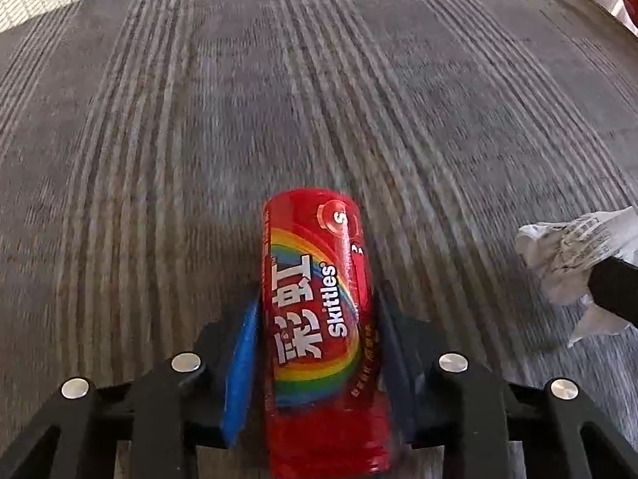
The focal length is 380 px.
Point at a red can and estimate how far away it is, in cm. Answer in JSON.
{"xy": [328, 429], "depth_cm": 8.6}
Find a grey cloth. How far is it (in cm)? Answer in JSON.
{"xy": [46, 213], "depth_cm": 14.5}
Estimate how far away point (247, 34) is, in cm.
22.9
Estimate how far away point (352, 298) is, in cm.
10.7
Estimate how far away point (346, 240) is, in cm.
11.7
